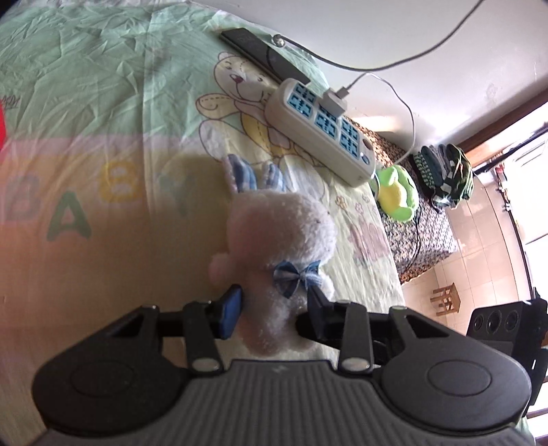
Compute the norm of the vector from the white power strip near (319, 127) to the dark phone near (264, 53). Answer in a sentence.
As the crow flies, the white power strip near (319, 127) to the dark phone near (264, 53) is 18.5 cm.
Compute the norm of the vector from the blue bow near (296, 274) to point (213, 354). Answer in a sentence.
As the crow flies, the blue bow near (296, 274) to point (213, 354) is 8.1 cm.
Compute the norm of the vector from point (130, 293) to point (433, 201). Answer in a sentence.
As the crow flies, point (130, 293) to point (433, 201) is 104.8 cm.
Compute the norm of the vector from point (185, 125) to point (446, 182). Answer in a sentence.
As the crow flies, point (185, 125) to point (446, 182) is 96.9 cm.
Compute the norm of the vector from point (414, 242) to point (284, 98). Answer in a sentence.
As the crow flies, point (414, 242) to point (284, 98) is 60.6 cm.
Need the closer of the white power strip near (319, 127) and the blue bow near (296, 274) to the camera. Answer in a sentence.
Out of the white power strip near (319, 127) and the blue bow near (296, 274), closest to the camera is the blue bow.
